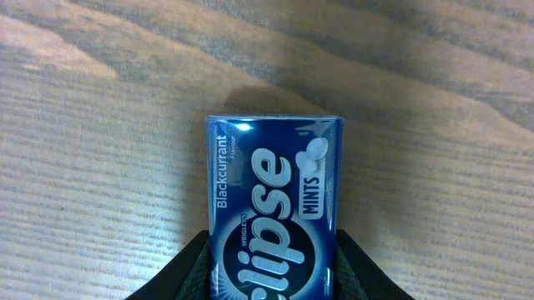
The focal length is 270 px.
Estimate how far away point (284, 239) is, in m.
0.07
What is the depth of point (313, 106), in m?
0.10
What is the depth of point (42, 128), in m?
0.10
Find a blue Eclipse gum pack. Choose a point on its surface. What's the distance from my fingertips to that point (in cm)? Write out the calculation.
Where the fingertips would meet: pixel (266, 246), depth ≈ 9.5 cm
Blue Eclipse gum pack: pixel (275, 153), depth ≈ 7.3 cm
Forward = object depth - fingertip depth = 7.3 - 9.5 = -2.2 cm
Right of the fingertips ≈ 0.3 cm
Down from the fingertips ≈ -3.3 cm
Distance = √(forward² + right² + down²) = √((-2.2)² + 0.3² + (-3.3)²) = 4.0 cm
